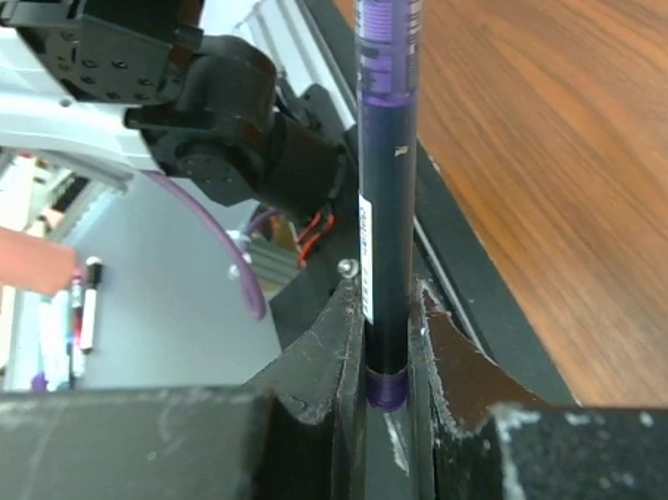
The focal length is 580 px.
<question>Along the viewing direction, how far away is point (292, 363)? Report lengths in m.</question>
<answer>0.092 m</answer>
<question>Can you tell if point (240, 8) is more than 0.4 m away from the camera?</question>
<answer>Yes</answer>
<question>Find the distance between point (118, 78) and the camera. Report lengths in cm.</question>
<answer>27.0 cm</answer>
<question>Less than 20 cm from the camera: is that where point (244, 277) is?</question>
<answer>No</answer>
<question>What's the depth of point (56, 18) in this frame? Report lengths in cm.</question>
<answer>24.7 cm</answer>
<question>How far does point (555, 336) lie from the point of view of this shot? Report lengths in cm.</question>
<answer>28.4 cm</answer>
